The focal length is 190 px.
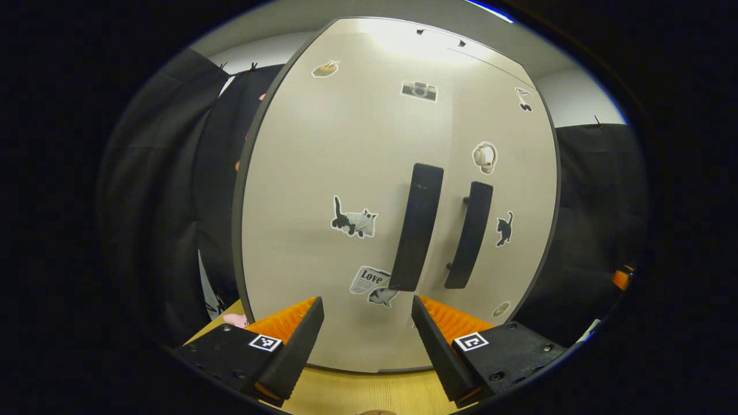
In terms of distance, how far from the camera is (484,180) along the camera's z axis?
0.815 feet

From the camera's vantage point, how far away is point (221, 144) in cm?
58.4

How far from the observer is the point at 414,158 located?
238mm

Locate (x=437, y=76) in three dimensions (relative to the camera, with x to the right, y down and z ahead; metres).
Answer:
(0.111, -0.263, 0.225)

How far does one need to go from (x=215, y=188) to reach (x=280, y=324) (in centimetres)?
85.1

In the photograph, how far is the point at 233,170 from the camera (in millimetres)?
633

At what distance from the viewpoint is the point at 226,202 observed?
652 millimetres

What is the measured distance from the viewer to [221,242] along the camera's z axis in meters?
0.65

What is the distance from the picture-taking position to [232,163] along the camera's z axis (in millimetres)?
628

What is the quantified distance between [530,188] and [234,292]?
4.044ft

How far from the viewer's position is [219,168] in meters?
0.60

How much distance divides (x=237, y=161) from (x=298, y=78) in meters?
0.63

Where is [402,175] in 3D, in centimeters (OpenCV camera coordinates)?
(3.8, -5.3, 23.9)

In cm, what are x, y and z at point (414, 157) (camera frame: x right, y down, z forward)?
(5.6, -8.2, 23.8)

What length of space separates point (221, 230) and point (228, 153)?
1.317 feet

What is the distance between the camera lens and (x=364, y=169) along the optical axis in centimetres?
23.5
